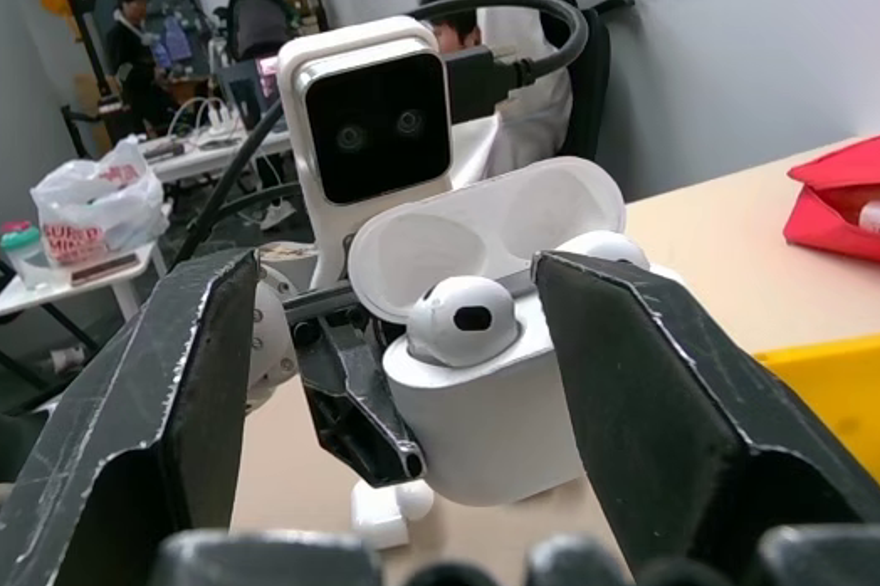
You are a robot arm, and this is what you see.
Hey, how wide's the earbud at <459, 326>? Tell me briefly. Answer: 2 cm, roughly.
For this image, determine the depth of the earbud at <459, 326>. Answer in a sentence. Answer: That's 13 cm.
